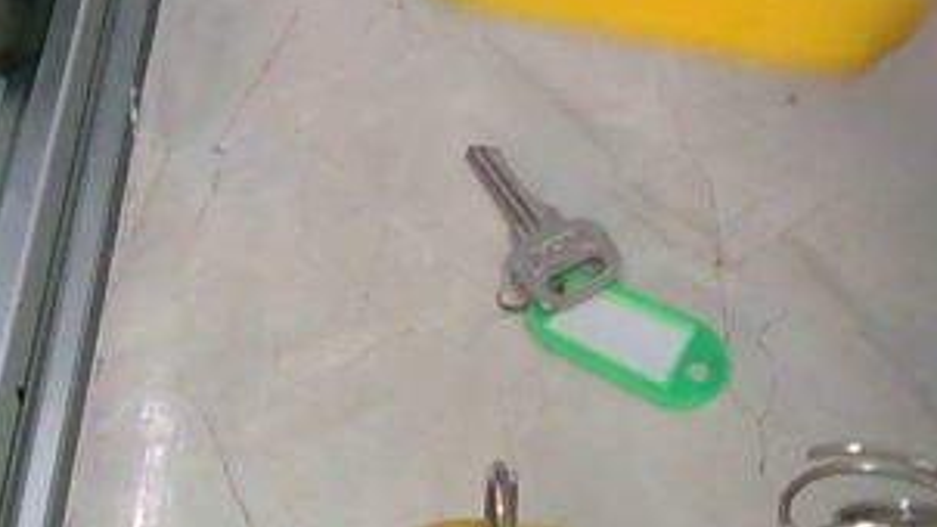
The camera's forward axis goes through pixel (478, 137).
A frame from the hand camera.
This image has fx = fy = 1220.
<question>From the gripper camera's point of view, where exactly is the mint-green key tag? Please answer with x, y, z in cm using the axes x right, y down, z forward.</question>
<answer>(3.5, 4.6, 28.2)</answer>
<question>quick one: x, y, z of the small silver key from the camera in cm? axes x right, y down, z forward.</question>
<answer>(2.1, 2.9, 29.4)</answer>
